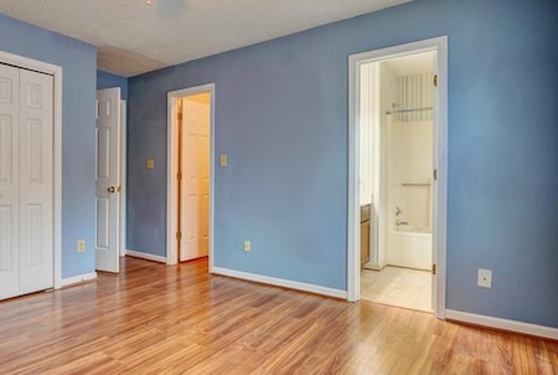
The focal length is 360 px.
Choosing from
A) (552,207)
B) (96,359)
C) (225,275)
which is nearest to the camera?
(96,359)

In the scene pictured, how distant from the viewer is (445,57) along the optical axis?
2806 millimetres

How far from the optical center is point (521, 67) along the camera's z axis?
2.60 m

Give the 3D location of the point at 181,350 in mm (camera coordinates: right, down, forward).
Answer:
(-598, 992, 2139)

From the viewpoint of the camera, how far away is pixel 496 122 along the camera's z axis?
8.75 feet

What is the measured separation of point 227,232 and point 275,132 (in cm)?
121

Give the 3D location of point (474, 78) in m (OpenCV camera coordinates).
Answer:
(1.37, -0.77, 2.73)

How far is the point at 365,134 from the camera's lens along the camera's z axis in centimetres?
420

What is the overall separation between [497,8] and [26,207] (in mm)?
4014

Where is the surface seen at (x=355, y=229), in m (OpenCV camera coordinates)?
(0.63, 0.35, 3.18)

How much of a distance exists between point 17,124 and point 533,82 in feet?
12.9

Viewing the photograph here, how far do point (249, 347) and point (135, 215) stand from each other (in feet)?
9.86

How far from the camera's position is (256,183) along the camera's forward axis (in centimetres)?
370

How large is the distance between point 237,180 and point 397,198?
8.42 ft

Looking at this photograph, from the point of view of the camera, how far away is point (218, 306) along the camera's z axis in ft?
9.65

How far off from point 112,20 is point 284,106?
5.68 ft

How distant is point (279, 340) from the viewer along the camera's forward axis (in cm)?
235

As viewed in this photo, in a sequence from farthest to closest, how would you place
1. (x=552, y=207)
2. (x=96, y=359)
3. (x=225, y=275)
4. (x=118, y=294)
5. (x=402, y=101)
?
(x=402, y=101) > (x=225, y=275) > (x=118, y=294) > (x=552, y=207) > (x=96, y=359)

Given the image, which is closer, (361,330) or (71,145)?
(361,330)

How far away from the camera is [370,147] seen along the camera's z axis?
4259 millimetres

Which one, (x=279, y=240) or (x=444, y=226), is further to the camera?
(x=279, y=240)

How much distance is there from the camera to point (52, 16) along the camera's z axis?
111 inches

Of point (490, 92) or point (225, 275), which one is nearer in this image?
point (490, 92)
